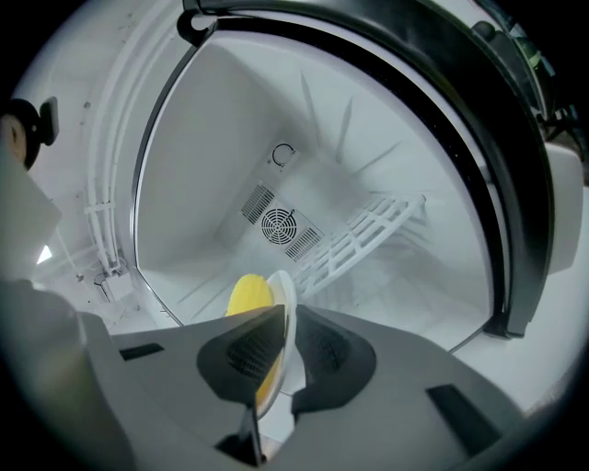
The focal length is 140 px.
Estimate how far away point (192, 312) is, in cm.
21.4
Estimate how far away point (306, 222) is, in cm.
29.2
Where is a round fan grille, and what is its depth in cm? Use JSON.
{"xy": [279, 224], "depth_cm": 30.6}
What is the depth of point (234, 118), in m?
0.15
